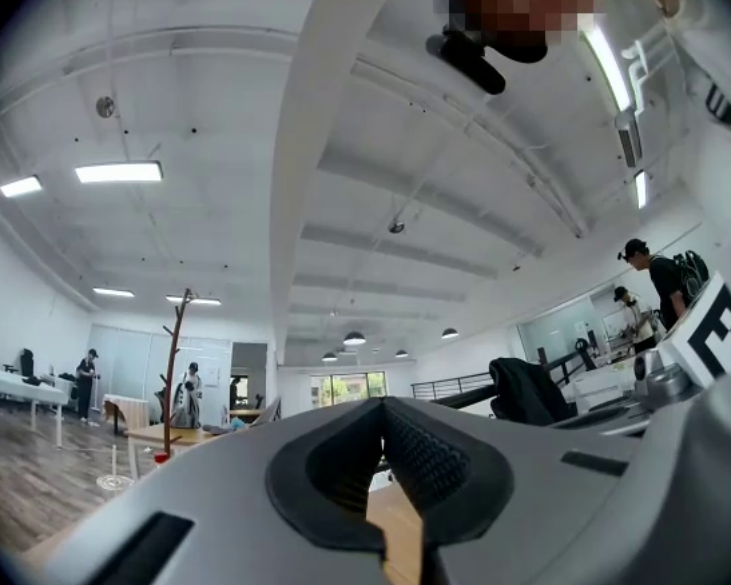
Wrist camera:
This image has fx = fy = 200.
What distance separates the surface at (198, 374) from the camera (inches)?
Around 156.9in.
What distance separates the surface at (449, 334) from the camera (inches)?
Around 223.7in.
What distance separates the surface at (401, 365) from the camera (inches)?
Around 274.2in.
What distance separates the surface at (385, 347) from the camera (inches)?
Around 285.3in.
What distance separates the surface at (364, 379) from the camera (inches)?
Around 267.2in.
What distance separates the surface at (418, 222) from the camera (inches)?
Around 144.1in.
